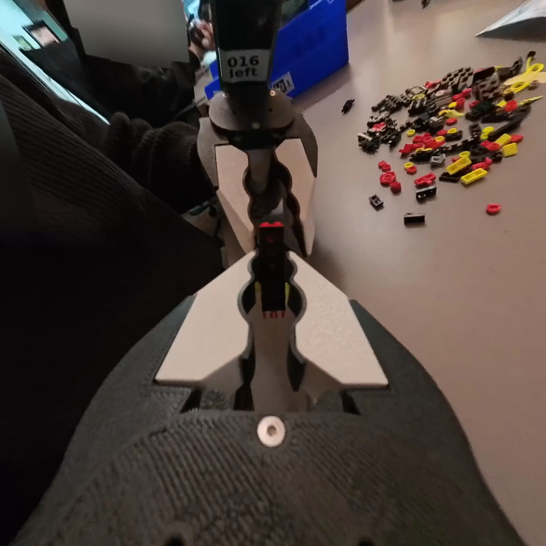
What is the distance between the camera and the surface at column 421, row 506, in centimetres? 4.0 cm
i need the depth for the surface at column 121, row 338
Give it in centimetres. 19.1 cm
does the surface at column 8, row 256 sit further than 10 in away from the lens No
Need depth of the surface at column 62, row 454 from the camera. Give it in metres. 0.148 m
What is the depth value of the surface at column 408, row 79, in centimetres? 32.7 cm
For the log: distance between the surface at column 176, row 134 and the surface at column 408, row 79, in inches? 13.4 in
